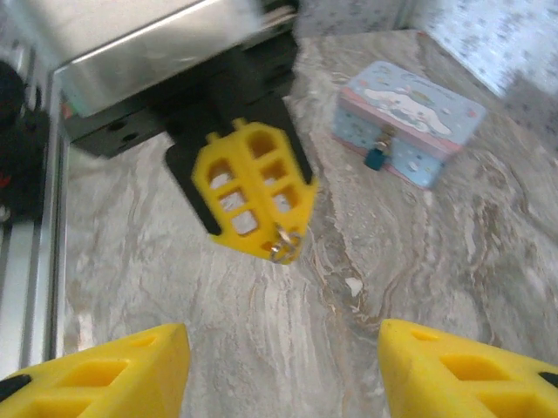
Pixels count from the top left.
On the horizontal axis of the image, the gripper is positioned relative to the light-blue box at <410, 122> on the left.
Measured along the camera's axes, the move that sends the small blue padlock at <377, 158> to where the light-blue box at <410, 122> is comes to 0.033m to the right, 0.041m up and 0.034m back.
